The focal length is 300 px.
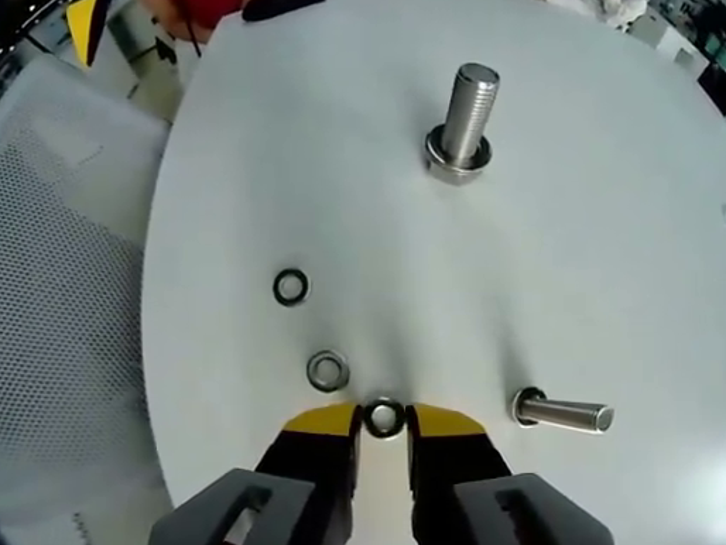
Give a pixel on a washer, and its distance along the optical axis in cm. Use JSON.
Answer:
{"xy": [384, 418], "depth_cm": 12.0}

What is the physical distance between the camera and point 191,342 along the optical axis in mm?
138

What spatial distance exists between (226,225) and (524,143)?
0.196 m

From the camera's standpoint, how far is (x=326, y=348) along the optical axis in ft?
0.436

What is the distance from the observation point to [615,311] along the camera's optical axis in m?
0.126

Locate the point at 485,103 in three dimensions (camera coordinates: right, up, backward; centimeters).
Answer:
(5.2, 7.3, -10.7)

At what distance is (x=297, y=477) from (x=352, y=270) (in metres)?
0.099

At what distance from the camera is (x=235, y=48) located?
23.9cm

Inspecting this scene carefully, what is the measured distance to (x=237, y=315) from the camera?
0.462 ft

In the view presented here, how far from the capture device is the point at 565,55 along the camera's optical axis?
0.216m

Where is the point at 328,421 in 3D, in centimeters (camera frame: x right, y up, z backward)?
(-1.2, -4.9, -8.9)

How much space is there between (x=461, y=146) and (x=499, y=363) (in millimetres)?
107

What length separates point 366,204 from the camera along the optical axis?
156 mm

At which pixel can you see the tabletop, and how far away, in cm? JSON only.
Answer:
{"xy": [586, 256], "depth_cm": 13.8}

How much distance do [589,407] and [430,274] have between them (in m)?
0.093

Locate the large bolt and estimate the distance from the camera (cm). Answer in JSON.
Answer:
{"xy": [462, 122], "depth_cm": 12.1}

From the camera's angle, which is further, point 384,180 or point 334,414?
point 384,180

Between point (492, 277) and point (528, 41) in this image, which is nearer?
point (492, 277)

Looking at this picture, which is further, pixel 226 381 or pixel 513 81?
pixel 513 81

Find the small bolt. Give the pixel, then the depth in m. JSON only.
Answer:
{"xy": [561, 412], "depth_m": 0.082}

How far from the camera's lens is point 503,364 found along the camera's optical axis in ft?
0.407
